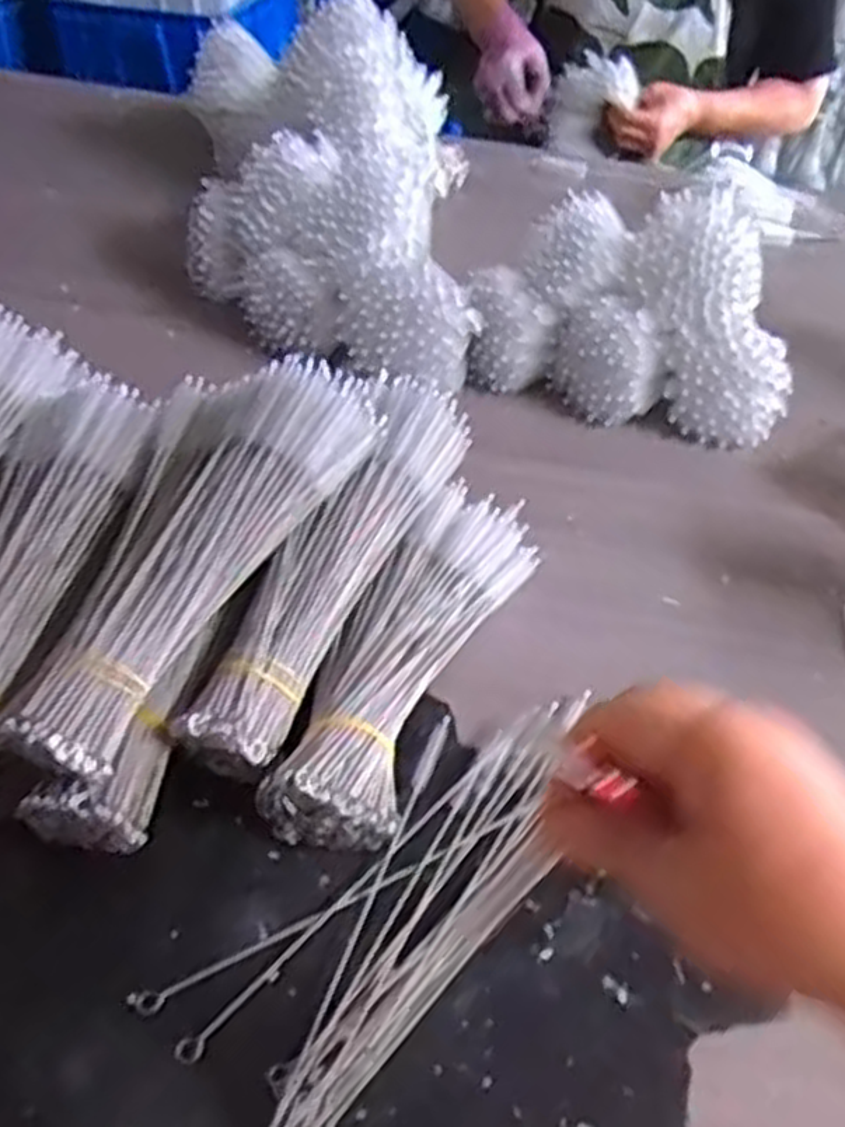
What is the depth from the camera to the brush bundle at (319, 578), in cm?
55.2
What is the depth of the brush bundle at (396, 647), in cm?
55.9
